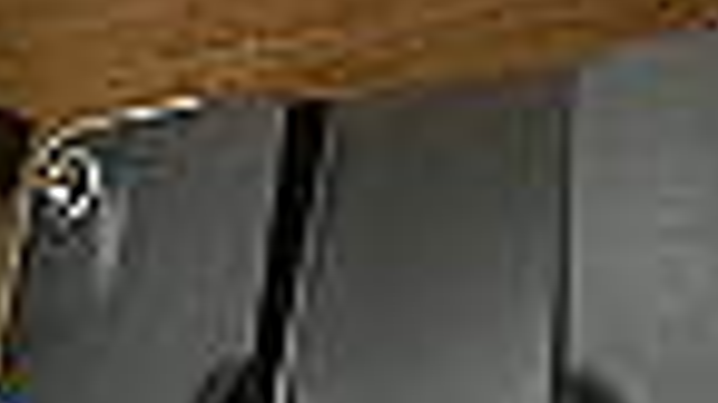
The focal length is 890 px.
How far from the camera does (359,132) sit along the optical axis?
0.608 metres

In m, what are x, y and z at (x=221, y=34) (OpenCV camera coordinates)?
(-0.138, -0.168, 0.915)

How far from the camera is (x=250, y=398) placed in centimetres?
53.4

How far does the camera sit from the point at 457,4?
78.8 cm

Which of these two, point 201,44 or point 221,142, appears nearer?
point 221,142

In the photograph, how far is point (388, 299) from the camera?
0.544 m

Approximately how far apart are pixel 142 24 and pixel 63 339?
45.2 centimetres

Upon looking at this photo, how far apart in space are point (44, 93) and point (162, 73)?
0.178 metres

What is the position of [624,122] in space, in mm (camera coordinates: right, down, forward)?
(141, -42, 471)

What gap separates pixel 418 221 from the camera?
55.7cm

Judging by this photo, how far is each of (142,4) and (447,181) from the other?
0.540 meters

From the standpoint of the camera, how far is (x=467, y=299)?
51.9 centimetres

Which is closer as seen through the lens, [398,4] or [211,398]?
[211,398]

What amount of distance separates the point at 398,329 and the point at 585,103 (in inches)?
6.73

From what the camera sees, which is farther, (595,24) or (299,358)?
(595,24)

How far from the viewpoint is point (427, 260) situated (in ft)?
1.781

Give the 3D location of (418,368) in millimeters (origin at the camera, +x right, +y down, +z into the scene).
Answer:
(35, 98, 515)

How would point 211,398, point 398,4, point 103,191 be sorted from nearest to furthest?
point 211,398, point 103,191, point 398,4

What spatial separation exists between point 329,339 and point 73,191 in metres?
0.226

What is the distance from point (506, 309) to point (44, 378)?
13.01 inches

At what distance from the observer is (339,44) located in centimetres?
84.6

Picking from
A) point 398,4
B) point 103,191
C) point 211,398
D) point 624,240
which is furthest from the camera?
point 398,4

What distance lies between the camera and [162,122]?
2.077 feet
